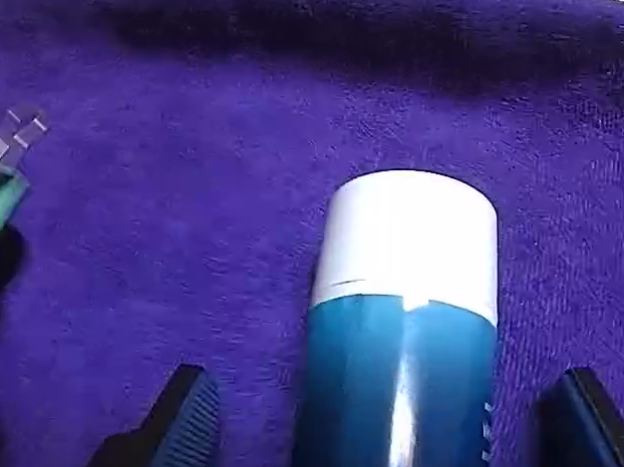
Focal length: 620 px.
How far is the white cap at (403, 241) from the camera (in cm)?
11.5
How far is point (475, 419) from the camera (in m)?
0.098
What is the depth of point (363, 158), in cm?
16.1
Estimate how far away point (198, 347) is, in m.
0.138
